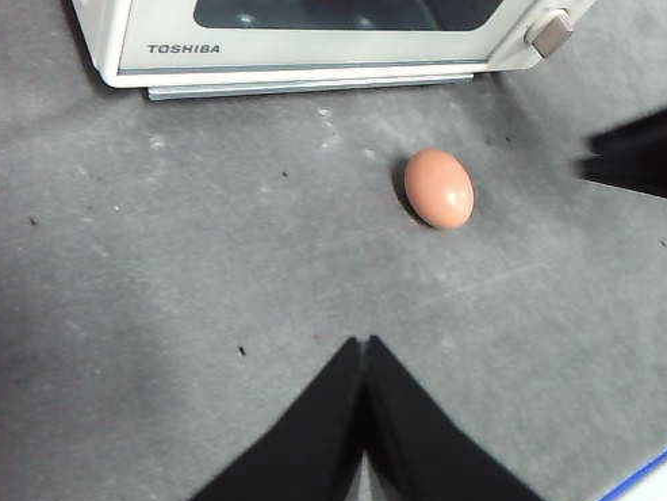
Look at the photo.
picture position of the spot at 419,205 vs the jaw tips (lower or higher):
higher
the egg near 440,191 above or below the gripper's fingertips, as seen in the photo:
above
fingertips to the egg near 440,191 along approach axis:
285 millimetres
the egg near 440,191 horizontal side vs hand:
right
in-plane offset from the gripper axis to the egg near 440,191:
right 50 millimetres and down 65 millimetres
